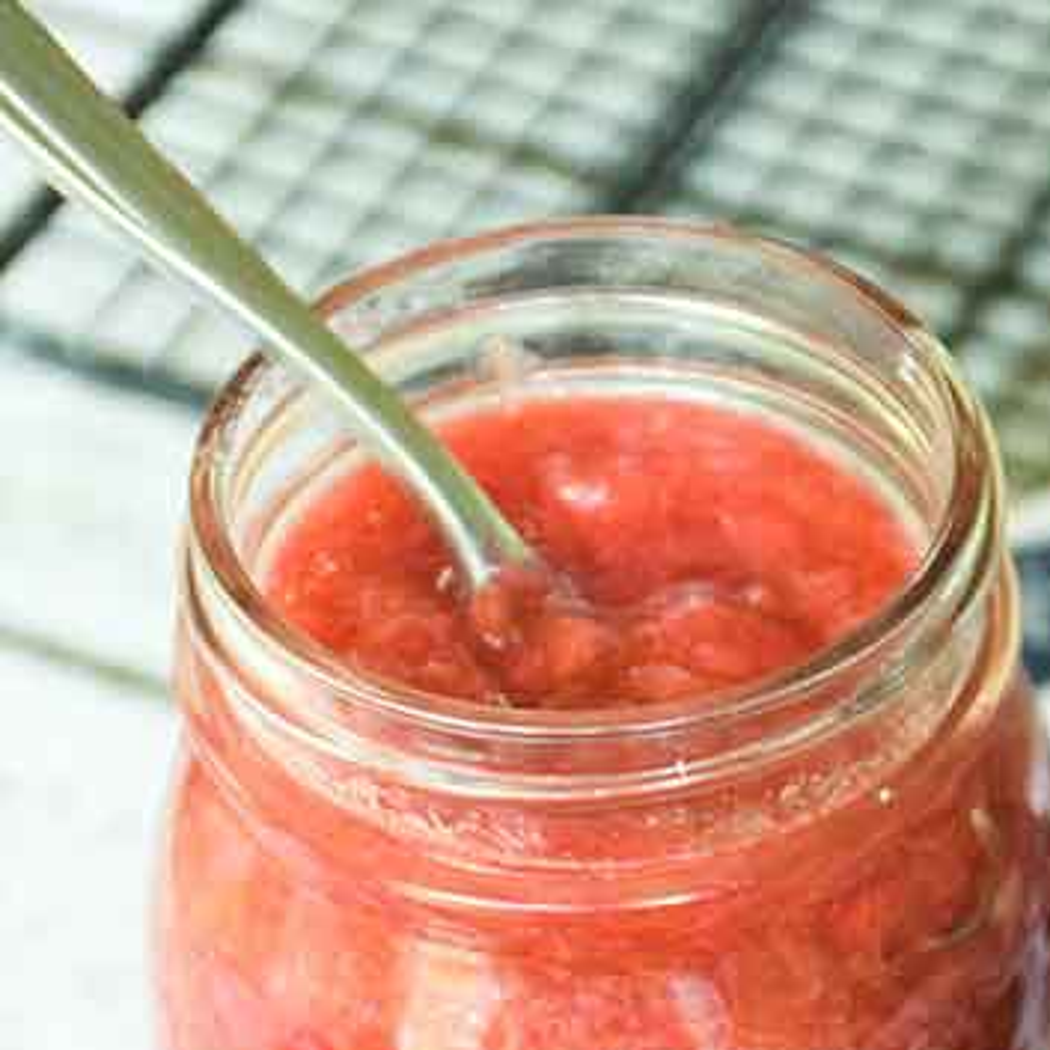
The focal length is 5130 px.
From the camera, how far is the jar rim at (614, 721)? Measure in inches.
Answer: 17.1
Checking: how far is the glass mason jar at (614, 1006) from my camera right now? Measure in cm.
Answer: 45.2
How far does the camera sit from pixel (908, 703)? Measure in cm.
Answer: 45.1
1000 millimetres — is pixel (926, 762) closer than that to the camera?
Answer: yes
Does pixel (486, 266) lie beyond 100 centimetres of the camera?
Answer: no
